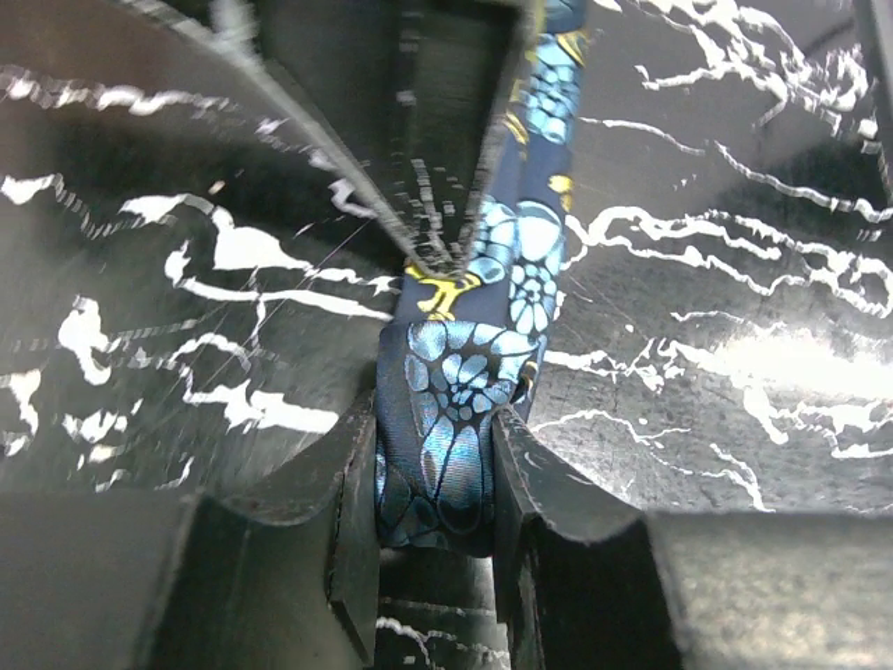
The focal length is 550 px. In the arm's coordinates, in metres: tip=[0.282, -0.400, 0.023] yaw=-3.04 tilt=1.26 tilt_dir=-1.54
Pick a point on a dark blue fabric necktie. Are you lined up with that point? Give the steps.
Dark blue fabric necktie: pixel (463, 342)
Where the gripper would land if lowered straight down: (441, 410)
Gap right in the image ≈ 0.000 m
Gap up in the image ≈ 0.009 m
Image right, in the arm's axes = (cos(yaw), sin(yaw)) = (cos(-3.04), sin(-3.04)) = (-0.995, -0.101)
Image up, in the arm's axes = (-sin(yaw), cos(yaw)) = (0.101, -0.995)
Move = gap right · image right + gap up · image up = 0.000 · (-0.995, -0.101) + 0.009 · (0.101, -0.995) = (0.001, -0.009) m
Goal = tip + move = (0.282, -0.400) + (0.001, -0.009) = (0.283, -0.409) m
Distance to move = √(0.001² + (-0.009)²) = 0.009 m
Lined up (within 0.02 m)? 0.009 < 0.02, so yes
